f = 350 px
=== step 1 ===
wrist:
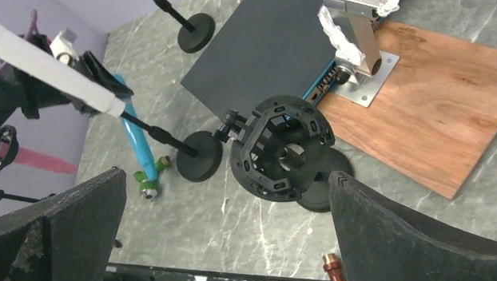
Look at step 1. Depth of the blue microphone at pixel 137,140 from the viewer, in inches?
27.7 inches
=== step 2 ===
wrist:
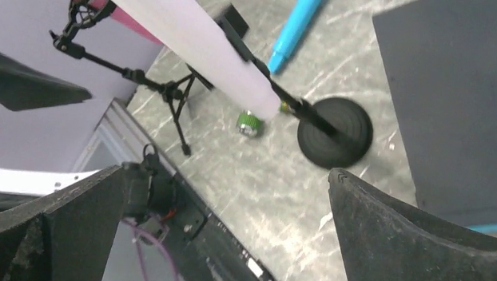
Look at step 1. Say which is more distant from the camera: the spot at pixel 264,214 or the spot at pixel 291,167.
The spot at pixel 264,214
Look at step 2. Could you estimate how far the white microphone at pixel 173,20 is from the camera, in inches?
7.8 inches
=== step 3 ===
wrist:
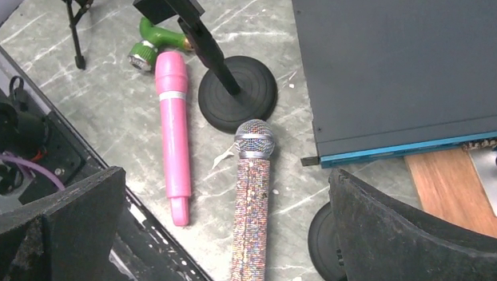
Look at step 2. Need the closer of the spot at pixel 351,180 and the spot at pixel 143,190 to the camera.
The spot at pixel 351,180
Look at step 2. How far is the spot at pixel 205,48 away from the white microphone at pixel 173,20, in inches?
1.1 inches
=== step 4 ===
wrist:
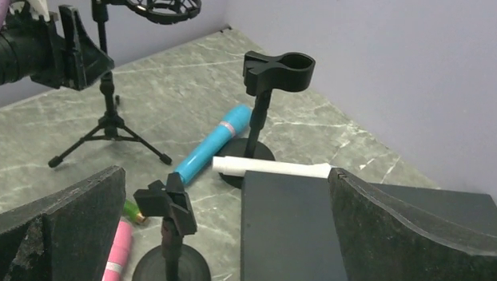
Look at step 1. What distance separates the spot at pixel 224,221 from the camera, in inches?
25.9 inches
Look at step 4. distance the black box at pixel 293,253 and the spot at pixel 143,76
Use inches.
19.7 inches
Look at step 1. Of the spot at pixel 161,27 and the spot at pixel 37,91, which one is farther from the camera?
The spot at pixel 161,27
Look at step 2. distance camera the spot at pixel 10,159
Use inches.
28.5 inches
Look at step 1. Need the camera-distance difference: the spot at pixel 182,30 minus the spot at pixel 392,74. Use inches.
12.6 inches
